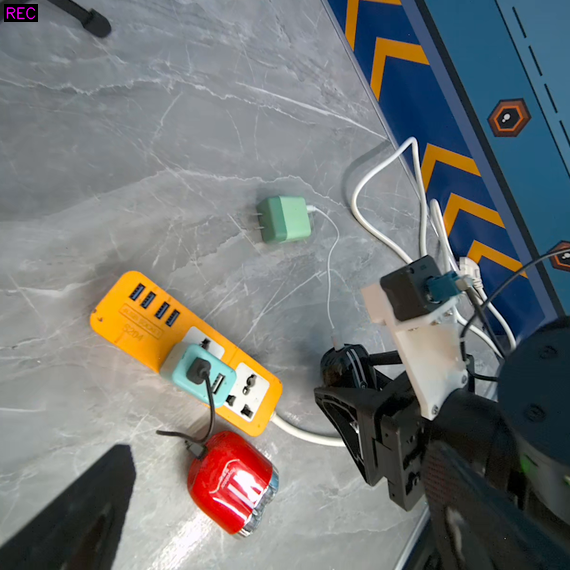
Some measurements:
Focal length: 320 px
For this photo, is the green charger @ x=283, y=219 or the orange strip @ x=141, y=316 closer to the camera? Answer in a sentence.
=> Measured from the camera, the closer of the green charger @ x=283, y=219 and the orange strip @ x=141, y=316 is the orange strip.
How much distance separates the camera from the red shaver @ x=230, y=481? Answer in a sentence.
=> From where the picture was taken, the red shaver @ x=230, y=481 is about 24.7 cm away.
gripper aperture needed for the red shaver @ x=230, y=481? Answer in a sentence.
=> The real width of the red shaver @ x=230, y=481 is roughly 6.4 cm.
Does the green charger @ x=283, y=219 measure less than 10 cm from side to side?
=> yep
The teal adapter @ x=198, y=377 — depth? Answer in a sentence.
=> In this image, the depth of the teal adapter @ x=198, y=377 is roughly 18.8 cm.
